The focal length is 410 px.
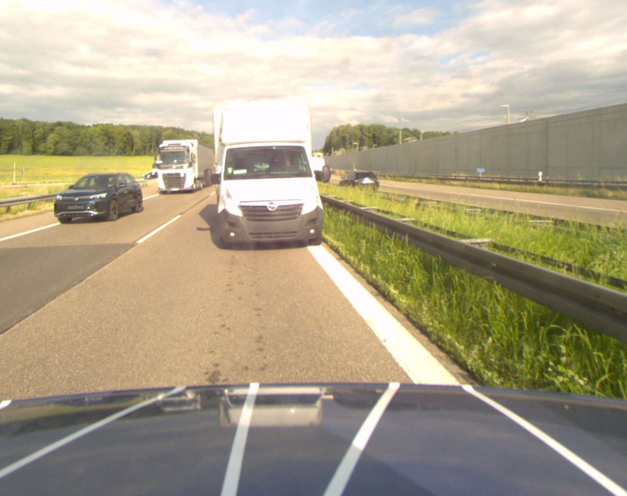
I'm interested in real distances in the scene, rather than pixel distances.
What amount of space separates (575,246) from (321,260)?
373 centimetres

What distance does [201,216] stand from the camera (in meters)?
15.0

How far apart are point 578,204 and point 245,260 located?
1814 cm

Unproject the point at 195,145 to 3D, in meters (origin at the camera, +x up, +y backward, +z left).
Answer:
(7.50, -29.28, 8.91)

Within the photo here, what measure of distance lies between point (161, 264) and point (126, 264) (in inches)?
26.4

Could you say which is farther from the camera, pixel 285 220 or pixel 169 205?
pixel 169 205

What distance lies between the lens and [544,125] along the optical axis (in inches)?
1451

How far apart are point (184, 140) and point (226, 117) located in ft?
74.8

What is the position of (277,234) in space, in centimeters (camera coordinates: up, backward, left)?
(26, -782, 73)

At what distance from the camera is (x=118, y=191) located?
43.8 ft

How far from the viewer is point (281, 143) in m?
8.51

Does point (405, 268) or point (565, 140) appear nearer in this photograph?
point (405, 268)

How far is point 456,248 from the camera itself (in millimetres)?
5470

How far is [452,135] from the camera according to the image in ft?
171

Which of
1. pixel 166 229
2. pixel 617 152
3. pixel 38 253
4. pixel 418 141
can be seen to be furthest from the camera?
pixel 418 141

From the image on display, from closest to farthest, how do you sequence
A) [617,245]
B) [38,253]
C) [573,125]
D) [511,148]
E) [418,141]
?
[617,245] < [38,253] < [573,125] < [511,148] < [418,141]

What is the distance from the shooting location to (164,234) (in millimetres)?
10811

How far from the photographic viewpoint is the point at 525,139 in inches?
1551

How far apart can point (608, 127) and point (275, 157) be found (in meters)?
30.8

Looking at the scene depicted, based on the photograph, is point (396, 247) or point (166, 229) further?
point (166, 229)

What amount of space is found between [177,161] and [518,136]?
3124 centimetres

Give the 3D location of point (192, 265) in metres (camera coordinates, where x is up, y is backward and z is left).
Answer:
(-0.32, -7.33, 2.20)

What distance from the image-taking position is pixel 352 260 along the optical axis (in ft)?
23.5
